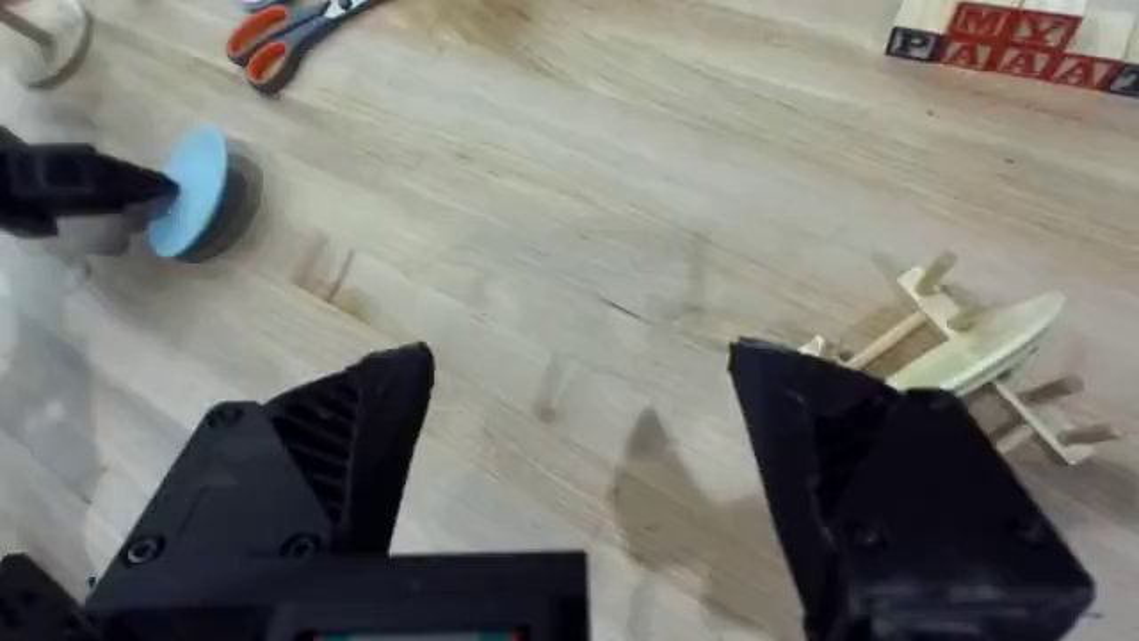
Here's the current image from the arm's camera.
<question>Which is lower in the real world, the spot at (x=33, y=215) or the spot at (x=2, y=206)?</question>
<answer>The spot at (x=33, y=215).</answer>
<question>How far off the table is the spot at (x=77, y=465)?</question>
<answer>Around 0.0cm.</answer>
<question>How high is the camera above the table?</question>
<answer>Around 40.7cm.</answer>
